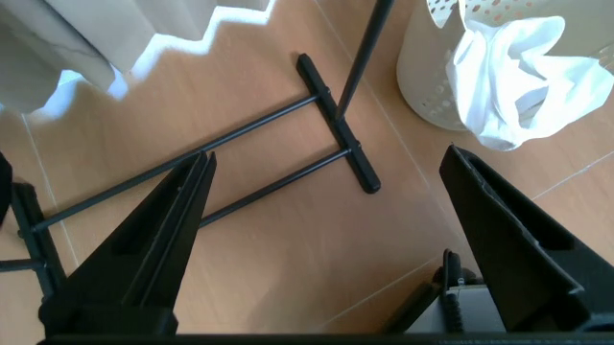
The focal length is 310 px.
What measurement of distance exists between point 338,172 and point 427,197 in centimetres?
23.5

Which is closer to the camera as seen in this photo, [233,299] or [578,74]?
[578,74]

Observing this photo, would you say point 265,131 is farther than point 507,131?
Yes

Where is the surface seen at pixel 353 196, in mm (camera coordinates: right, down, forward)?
(120, 62, 790)

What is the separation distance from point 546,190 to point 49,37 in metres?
1.174

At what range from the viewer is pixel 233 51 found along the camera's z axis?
2.834 ft

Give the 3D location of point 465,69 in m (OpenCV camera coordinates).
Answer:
(0.258, -0.166, 0.505)

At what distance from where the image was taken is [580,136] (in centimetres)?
85.1

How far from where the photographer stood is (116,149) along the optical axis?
0.787 meters

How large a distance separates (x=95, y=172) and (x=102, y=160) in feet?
0.113

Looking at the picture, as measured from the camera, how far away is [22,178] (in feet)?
2.500

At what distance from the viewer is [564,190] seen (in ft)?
2.673

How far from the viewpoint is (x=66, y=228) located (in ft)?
2.434

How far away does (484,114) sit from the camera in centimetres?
50.9

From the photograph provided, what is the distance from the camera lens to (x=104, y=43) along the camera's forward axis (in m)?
0.684

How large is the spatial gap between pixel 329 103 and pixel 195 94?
355 millimetres

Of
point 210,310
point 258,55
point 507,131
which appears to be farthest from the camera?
point 258,55

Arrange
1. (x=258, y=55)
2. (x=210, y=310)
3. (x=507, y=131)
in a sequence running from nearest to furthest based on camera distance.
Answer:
(x=507, y=131) < (x=210, y=310) < (x=258, y=55)

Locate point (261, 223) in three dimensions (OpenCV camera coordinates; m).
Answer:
(-0.107, 0.126, 0.766)

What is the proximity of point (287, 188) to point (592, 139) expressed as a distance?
2.751 feet

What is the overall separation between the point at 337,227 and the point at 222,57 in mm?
550

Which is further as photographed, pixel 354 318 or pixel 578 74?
pixel 354 318

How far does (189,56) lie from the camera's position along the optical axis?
85.4 centimetres
